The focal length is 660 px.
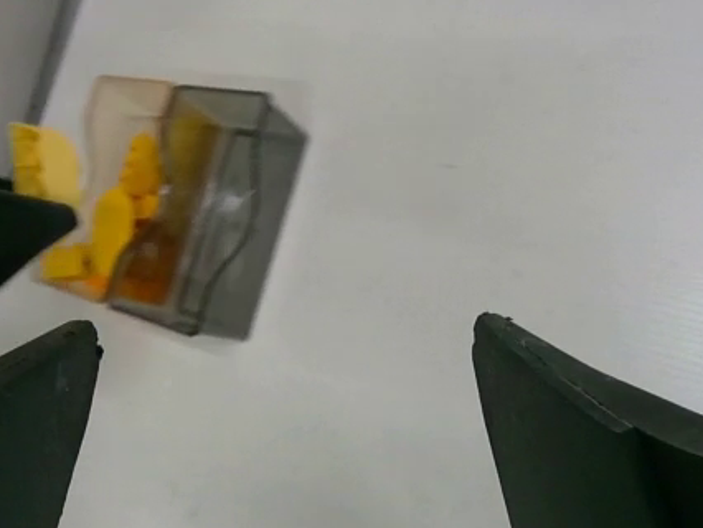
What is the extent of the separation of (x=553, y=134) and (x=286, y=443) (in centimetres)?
25.3

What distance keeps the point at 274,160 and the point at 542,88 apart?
0.173 m

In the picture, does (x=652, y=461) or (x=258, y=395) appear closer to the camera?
(x=652, y=461)

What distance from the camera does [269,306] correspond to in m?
0.448

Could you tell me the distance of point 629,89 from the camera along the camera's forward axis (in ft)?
1.253

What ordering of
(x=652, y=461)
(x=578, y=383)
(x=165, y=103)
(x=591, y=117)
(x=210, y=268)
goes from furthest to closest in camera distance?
1. (x=210, y=268)
2. (x=165, y=103)
3. (x=591, y=117)
4. (x=578, y=383)
5. (x=652, y=461)

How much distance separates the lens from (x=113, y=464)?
0.472 metres

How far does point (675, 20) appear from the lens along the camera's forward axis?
380 mm

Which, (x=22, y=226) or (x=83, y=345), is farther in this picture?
(x=22, y=226)

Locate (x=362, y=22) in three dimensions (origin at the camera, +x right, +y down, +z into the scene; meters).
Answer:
(0.007, -0.174, 0.466)

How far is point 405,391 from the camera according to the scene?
15.64 inches

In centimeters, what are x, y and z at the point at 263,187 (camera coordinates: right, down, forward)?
(-5.8, -5.0, 42.1)

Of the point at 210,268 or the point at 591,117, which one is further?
the point at 210,268

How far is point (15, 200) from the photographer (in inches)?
11.91

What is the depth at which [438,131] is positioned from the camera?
424 mm

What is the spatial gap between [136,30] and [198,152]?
0.550 feet

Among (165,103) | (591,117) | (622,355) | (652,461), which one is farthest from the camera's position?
(165,103)

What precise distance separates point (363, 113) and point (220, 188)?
0.123 metres

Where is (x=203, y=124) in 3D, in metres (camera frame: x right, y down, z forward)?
(-0.110, -0.104, 0.477)

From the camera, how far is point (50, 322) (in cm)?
52.8

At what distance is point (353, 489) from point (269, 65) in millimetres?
309

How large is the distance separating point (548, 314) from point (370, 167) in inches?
5.88

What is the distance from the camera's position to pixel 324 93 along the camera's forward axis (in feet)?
1.528
